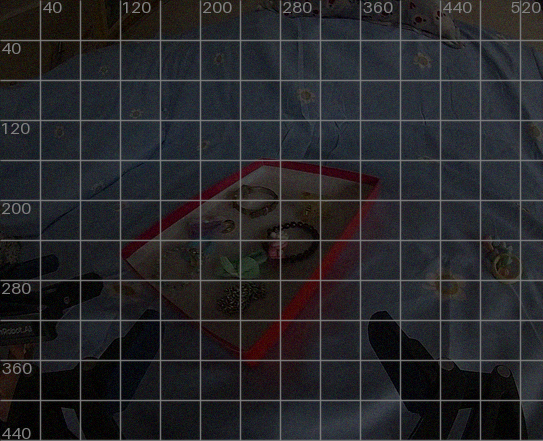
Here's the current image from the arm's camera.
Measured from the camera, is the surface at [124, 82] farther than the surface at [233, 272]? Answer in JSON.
{"answer": true}
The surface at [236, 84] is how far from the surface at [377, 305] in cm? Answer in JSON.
{"answer_cm": 68.2}
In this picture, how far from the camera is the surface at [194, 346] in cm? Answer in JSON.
{"answer_cm": 16.9}
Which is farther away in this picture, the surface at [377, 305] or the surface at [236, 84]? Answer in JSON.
{"answer": "surface at [236, 84]"}
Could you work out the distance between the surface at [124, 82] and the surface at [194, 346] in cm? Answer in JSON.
{"answer_cm": 99.2}
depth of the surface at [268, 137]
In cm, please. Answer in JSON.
{"answer_cm": 59.6}
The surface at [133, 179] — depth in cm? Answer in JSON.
{"answer_cm": 61.9}
